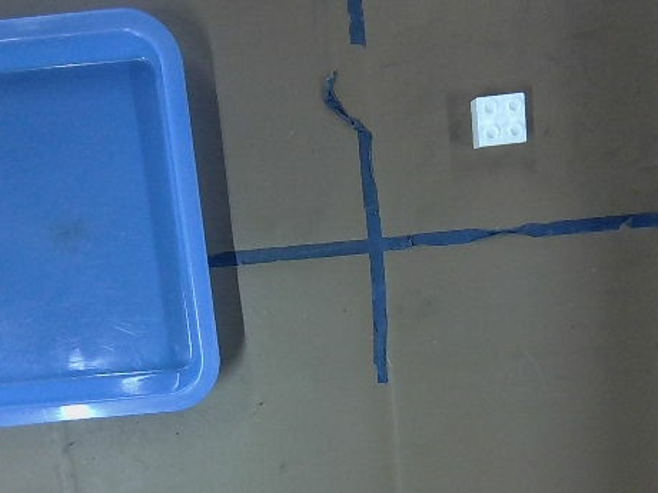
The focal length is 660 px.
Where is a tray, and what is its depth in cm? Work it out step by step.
Pixel: (203, 273)
Edge pixels: (12, 21), (50, 422)
Span in the image = sqrt((50 - 12)**2 + (422 - 21)**2) = 403 px
Actual span ~ 26.6 cm
Depth = focal length * actual span / span in the image = 660 * 26.6 / 403 = 43.6 cm
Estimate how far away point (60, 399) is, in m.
0.480
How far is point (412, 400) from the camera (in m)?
0.496
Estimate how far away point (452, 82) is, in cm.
45.4
